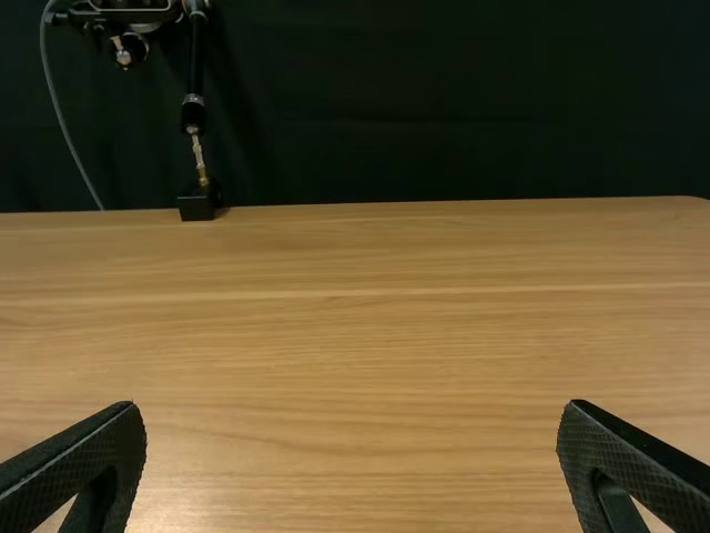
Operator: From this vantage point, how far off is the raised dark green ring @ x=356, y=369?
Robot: Not in frame.
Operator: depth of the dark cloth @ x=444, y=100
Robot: 64.6 cm.
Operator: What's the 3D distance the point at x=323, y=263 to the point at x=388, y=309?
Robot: 10.8 cm.
